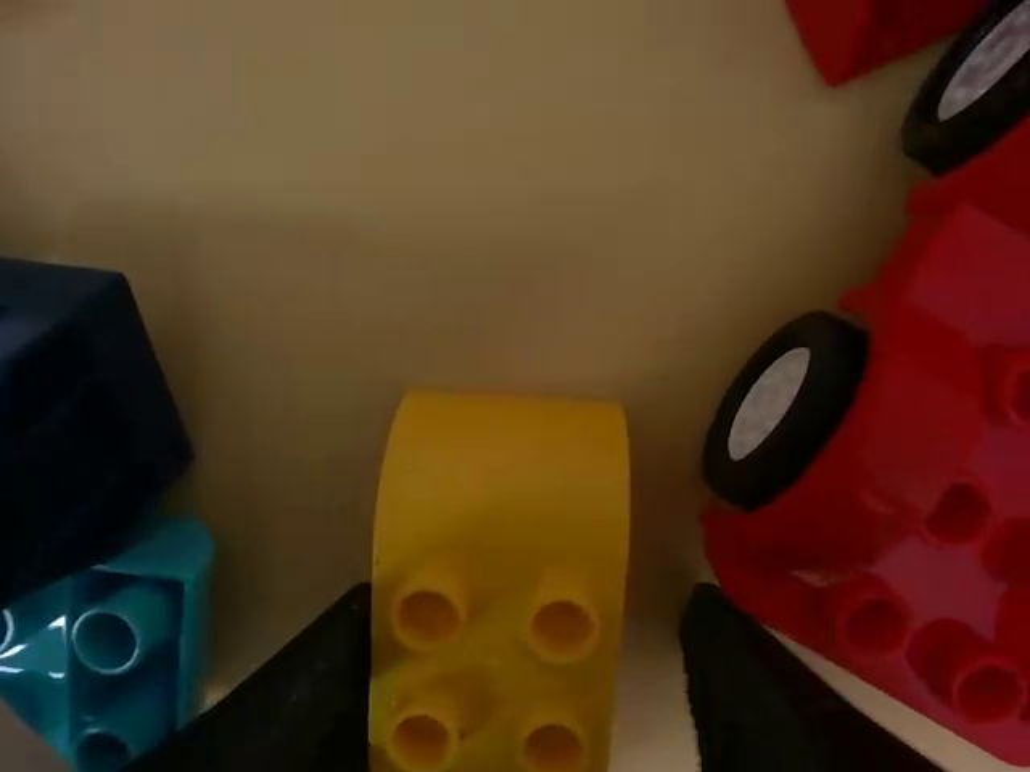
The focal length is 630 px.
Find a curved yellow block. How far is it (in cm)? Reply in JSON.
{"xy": [502, 500], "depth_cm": 7.7}
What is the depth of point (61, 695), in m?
0.082
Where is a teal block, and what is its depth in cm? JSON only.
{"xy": [137, 629], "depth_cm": 8.0}
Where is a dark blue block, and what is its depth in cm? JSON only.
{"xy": [73, 418], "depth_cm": 7.4}
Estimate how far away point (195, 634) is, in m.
0.087
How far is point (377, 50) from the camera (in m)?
0.089
